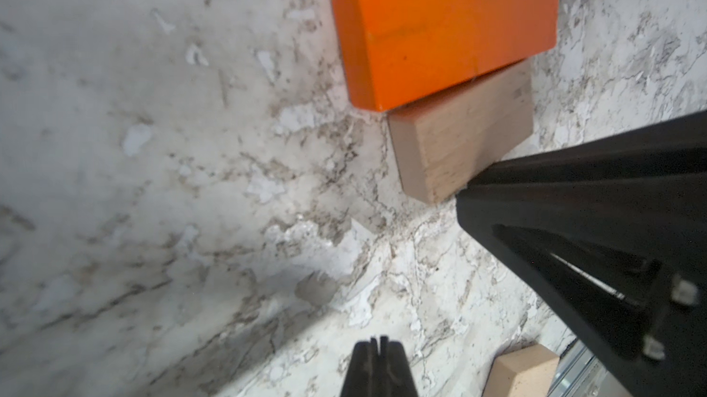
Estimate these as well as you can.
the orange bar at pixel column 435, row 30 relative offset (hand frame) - 18 mm right; 81 mm up; 35 mm forward.
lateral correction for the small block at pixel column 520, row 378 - Right.
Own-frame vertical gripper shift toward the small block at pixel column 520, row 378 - Down.
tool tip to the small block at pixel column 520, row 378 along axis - 51 mm.
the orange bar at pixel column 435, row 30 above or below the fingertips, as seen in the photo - Above.
